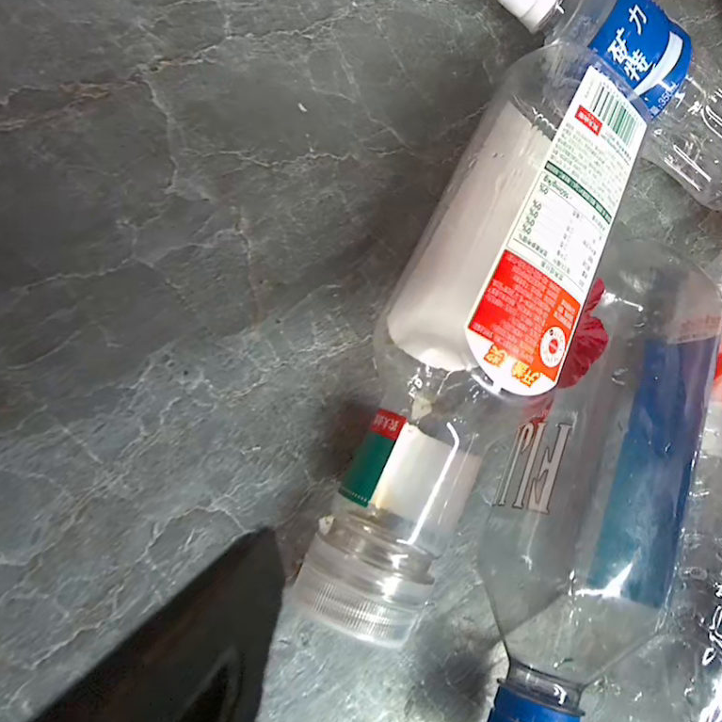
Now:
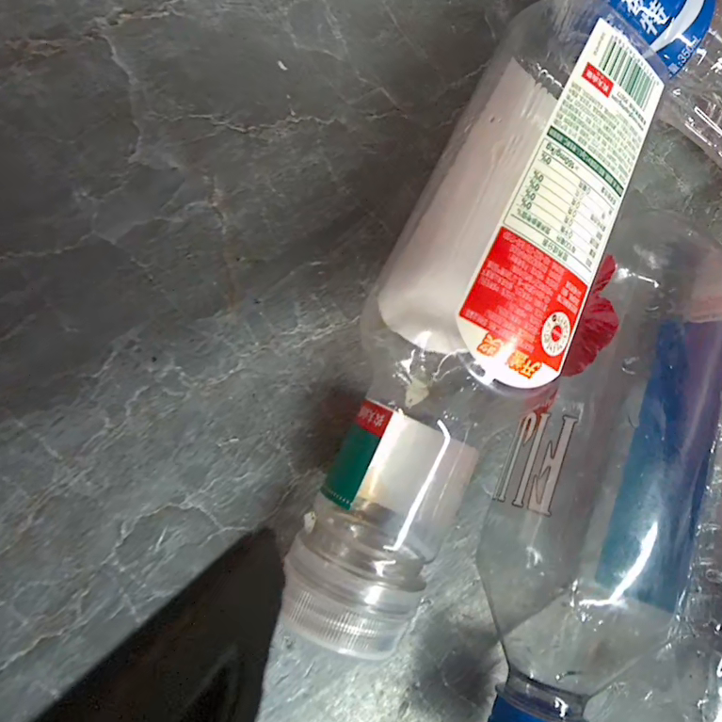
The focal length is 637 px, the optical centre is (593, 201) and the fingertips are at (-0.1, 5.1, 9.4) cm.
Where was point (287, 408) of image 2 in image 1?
[305, 419]
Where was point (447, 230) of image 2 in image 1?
[452, 255]
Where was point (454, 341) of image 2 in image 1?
[458, 356]
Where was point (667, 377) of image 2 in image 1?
[653, 387]
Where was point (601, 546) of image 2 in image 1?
[595, 539]
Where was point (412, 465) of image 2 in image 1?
[419, 473]
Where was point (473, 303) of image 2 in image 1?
[480, 317]
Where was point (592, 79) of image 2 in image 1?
[583, 120]
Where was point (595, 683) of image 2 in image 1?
[590, 672]
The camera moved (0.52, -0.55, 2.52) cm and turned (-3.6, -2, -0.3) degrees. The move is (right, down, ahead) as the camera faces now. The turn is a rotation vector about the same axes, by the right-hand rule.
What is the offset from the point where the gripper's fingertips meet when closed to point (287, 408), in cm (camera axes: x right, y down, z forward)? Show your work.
In image 1: (305, 419)
Lens distortion: small
Corrected for the turn = (305, 419) rotated by (3.6, 2, 0.3) degrees = (336, 371)
Disparity in x = 336 - 287 = 49 px
Pixels from centre = 336 - 593 = -257 px
Depth = (focal length * move right - pixels from centre * move ahead) / disparity = (637 * 0.52 - (-257) * 2.52) / 49 = (331.24 - (-647.64)) / 49 = 978.88 / 49 = 20.0 cm
Right of the camera ≈ -9.6 cm
Down from the camera ≈ 6.1 cm
Offset = (right, down, depth) - fingertips = (-9.6, 6.1, 20.0) - (-0.1, 5.1, 9.4) = (-9.5, 1.0, 10.6) cm
Between the fingers? no
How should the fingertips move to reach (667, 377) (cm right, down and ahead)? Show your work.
In image 1: (653, 387)
Lens distortion: small
Corrected for the turn = (653, 387) rotated by (3.6, 2, 0.3) degrees = (674, 345)
Disparity in y = 345 - 377 = -32 px
Pixels from centre = 345 - 201 = 144 px
Depth = (focal length * move down - pixels from centre * move ahead) / disparity = (637 * (-0.55) - 144 * 2.52) / (-32) = (-350.35 - 362.88) / (-32) = -713.23 / (-32) = 22.3 cm
Right of the camera ≈ 2.6 cm
Down from the camera ≈ 5.8 cm
Offset = (right, down, depth) - fingertips = (2.6, 5.8, 22.3) - (-0.1, 5.1, 9.4) = (2.7, 0.7, 12.9) cm
Between the fingers? no
